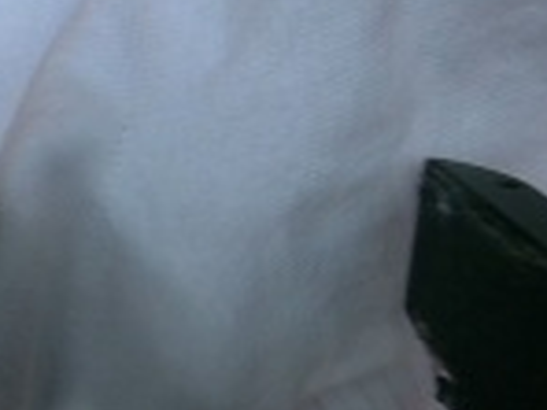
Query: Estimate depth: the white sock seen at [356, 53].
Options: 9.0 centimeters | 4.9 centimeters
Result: 9.0 centimeters
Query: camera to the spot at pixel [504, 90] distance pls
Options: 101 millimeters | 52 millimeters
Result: 101 millimeters
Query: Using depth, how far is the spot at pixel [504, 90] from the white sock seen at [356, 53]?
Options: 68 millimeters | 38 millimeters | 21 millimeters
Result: 21 millimeters
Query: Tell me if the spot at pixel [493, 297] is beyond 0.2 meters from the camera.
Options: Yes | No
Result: No
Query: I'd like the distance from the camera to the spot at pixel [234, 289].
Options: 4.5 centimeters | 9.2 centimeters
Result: 9.2 centimeters
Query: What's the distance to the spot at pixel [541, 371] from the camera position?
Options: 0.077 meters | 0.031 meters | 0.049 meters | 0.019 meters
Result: 0.077 meters
